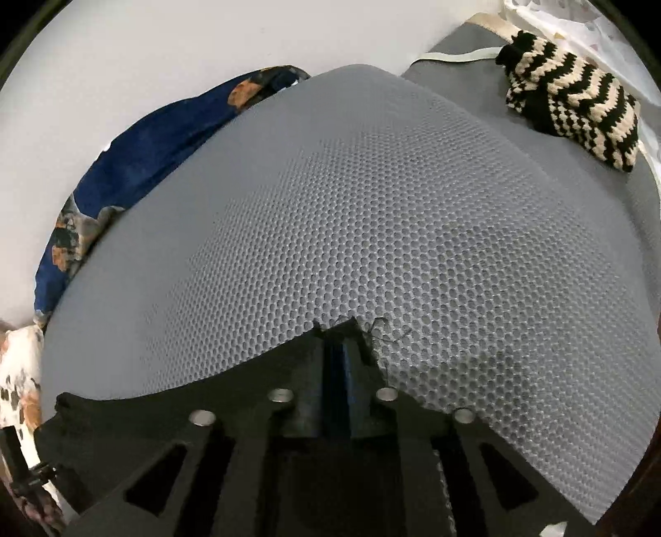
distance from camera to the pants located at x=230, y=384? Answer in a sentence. The pants located at x=230, y=384 has a depth from the camera of 0.132 metres.
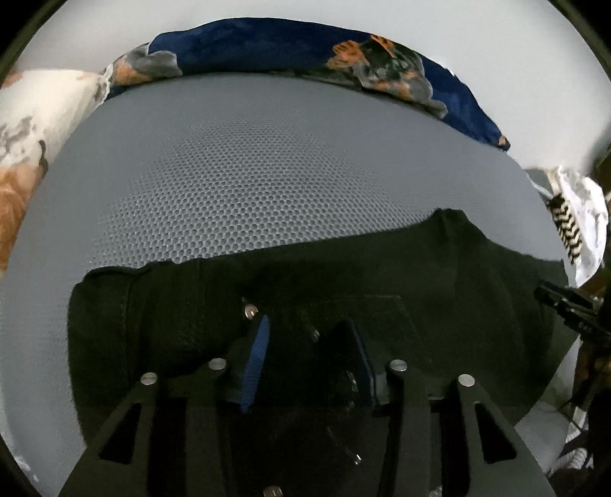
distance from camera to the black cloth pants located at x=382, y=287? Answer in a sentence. The black cloth pants located at x=382, y=287 has a depth from the camera of 0.156 metres.
